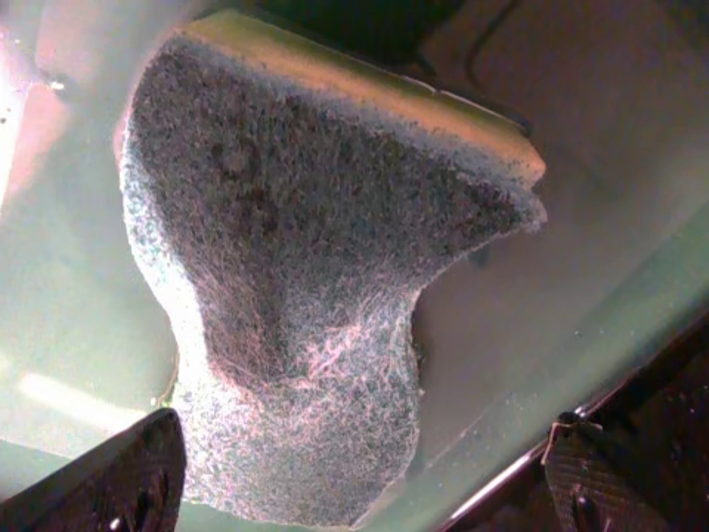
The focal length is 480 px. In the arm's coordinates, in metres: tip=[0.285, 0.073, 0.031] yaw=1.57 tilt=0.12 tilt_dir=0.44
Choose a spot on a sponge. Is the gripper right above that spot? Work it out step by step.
Sponge: at (319, 178)
Going straight down, the gripper lands at: (359, 383)
Gap right in the image ~ -0.006 m
Gap up in the image ~ 0.051 m
Image right, in the arm's axes = (cos(yaw), sin(yaw)) = (cos(1.57), sin(1.57)) = (0.001, 1.000)
Image up, in the arm's axes = (-sin(yaw), cos(yaw)) = (-1.000, 0.001)
Move = gap right * image right + gap up * image up = -0.006 * (0.001, 1.000) + 0.051 * (-1.000, 0.001) = (-0.051, -0.006) m
Goal = tip + move = (0.285, 0.073) + (-0.051, -0.006) = (0.234, 0.067) m
Length of the move = sqrt((-0.051)**2 + (-0.006)**2) = 0.051 m
Lined up (within 0.02 m)? 0.051 >= 0.02, so no
